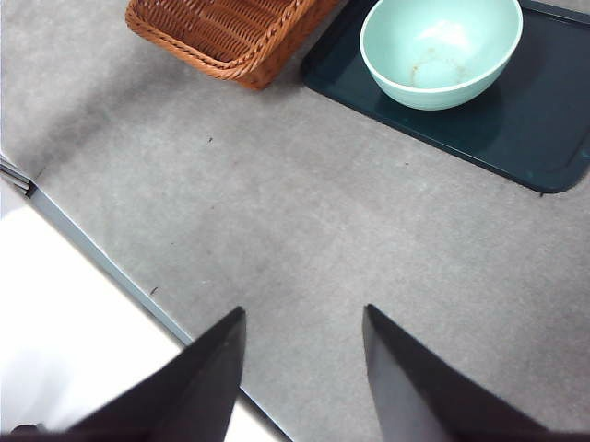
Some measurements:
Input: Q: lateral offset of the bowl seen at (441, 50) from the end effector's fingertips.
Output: 4.9 in to the right.
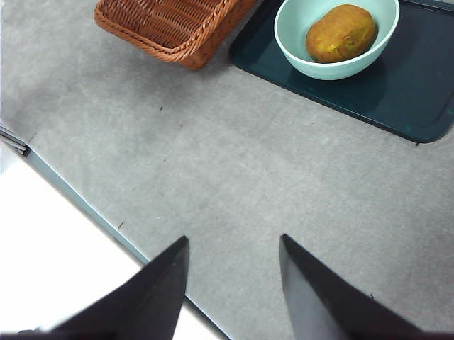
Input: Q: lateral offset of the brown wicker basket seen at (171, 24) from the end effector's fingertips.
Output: 3.5 in to the left.
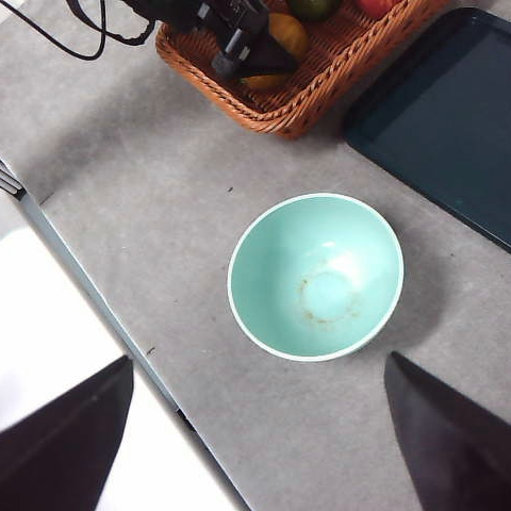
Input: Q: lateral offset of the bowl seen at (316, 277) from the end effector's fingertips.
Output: 1.8 in to the right.
